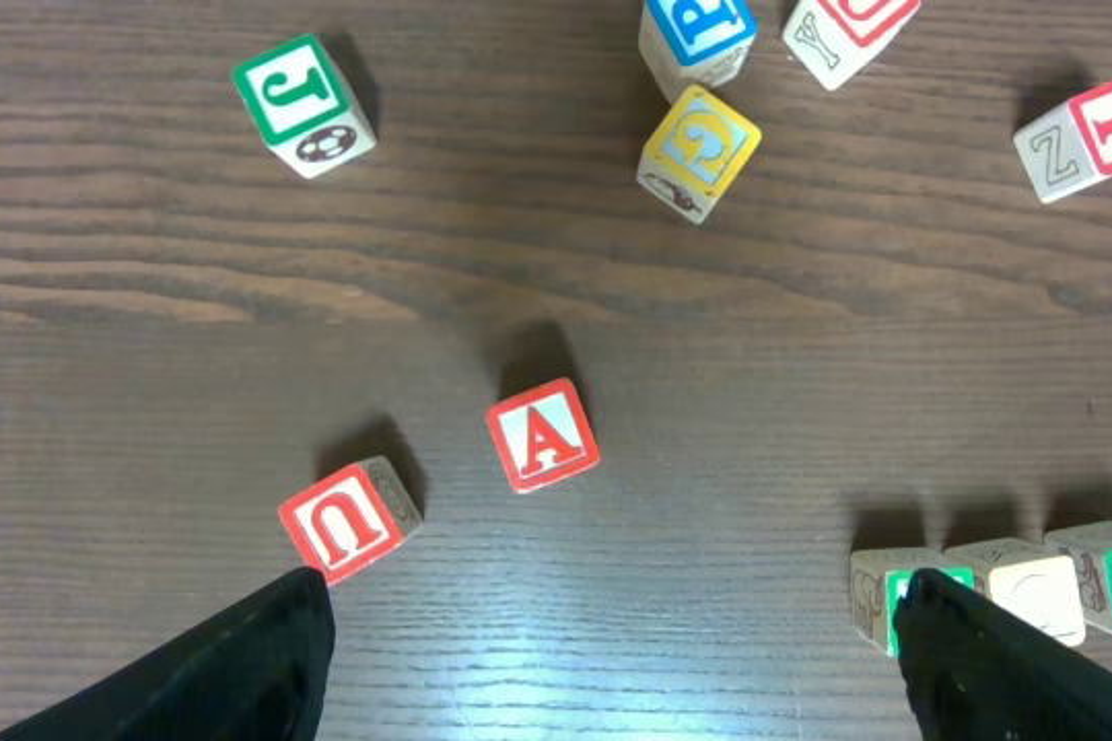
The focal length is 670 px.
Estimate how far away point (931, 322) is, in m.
0.255
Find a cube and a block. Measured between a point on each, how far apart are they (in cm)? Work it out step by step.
Cube: pixel (703, 143), depth ≈ 22.2 cm
Block: pixel (297, 93), depth ≈ 21.6 cm
Difference in the image plane ≈ 13.4 cm
Depth difference = 22.2 - 21.6 = 0.6 cm
Straight-line distance = √(difference in the image plane² + depth difference²) = √(13.4² + 0.6²) = 13.4 cm
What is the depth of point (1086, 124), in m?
0.228
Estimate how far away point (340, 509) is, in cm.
21.1
